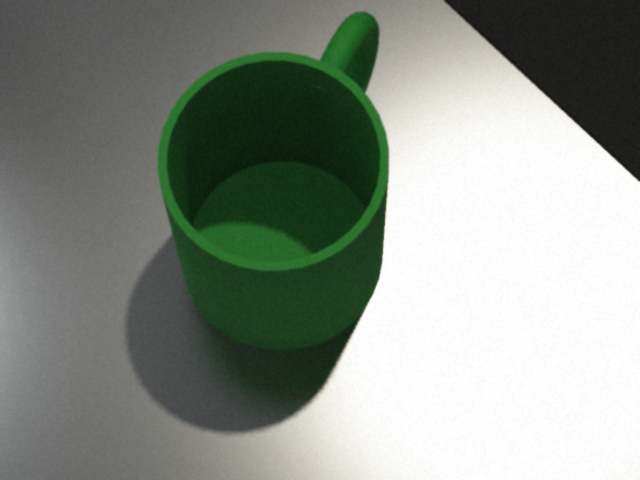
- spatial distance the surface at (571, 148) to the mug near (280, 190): 10.9 cm
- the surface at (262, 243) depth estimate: 73.1 cm
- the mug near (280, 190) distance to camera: 73.7 cm
